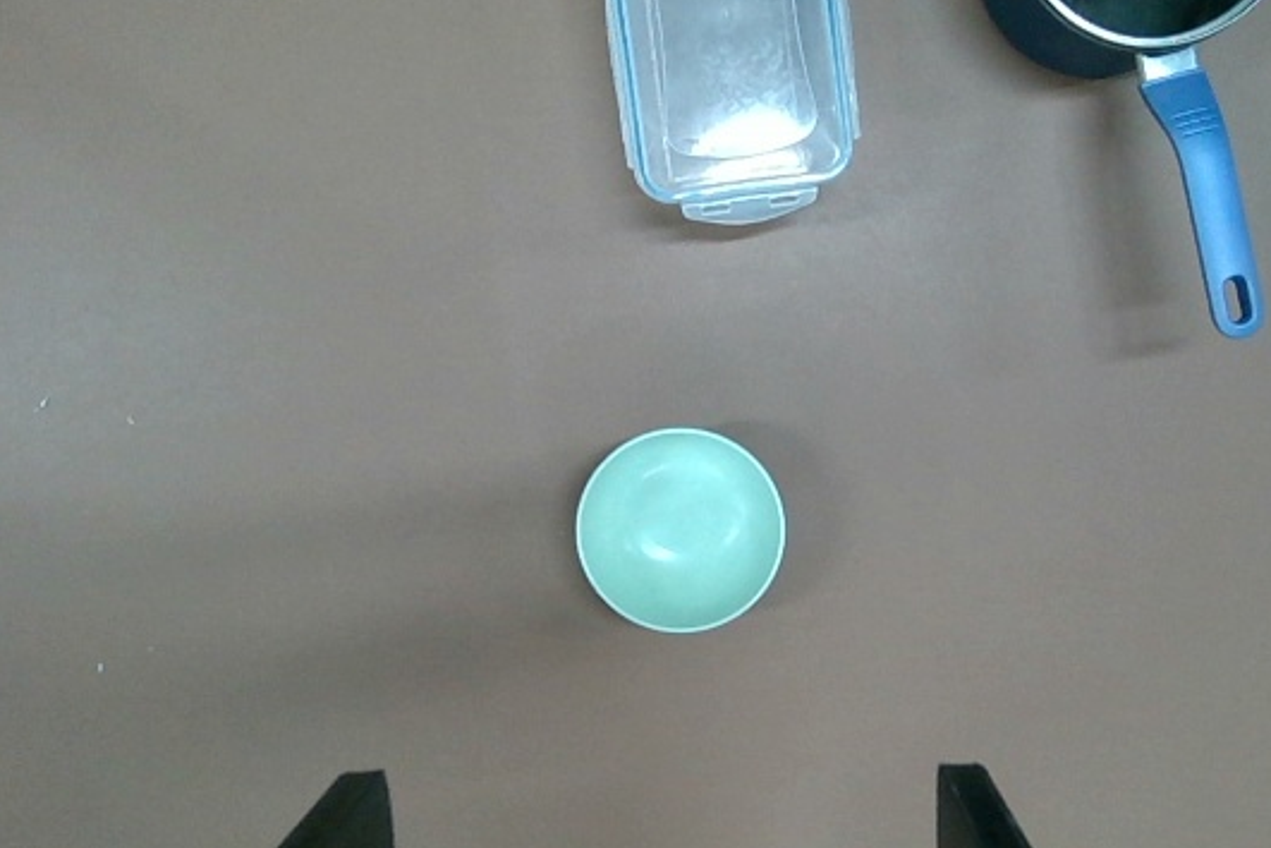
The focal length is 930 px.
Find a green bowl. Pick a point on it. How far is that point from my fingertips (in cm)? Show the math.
Where the fingertips would meet: at (665, 784), depth ~ 16.4 cm
Green bowl: at (680, 513), depth ~ 63.4 cm
Ahead = object depth - fingertip depth = 63.4 - 16.4 = 47.0 cm
Right of the fingertips ~ -2.0 cm
Down from the fingertips ~ -1.4 cm
Total distance = sqrt(ahead**2 + right**2 + down**2) = sqrt(47.0**2 + (-2.0)**2 + (-1.4)**2) = 47.1 cm
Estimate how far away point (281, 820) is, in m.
0.660
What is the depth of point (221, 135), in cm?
60.2
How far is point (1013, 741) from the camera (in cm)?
66.5
